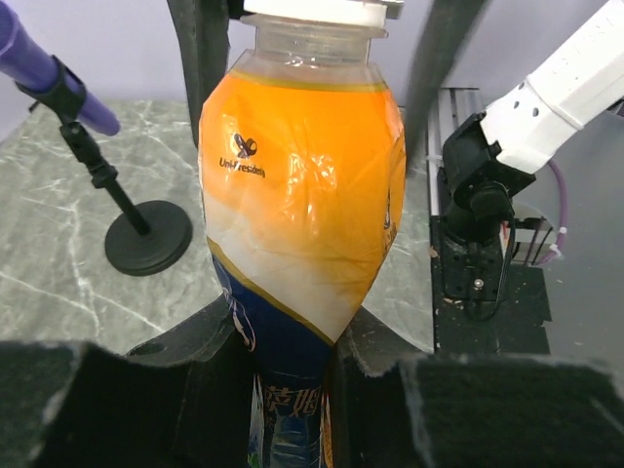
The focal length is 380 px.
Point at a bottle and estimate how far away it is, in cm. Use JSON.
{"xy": [302, 141], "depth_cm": 7.4}
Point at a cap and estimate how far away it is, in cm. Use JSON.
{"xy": [310, 14], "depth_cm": 7.4}
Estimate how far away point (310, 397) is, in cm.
10.3
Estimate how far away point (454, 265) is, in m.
0.448
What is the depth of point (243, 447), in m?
0.108
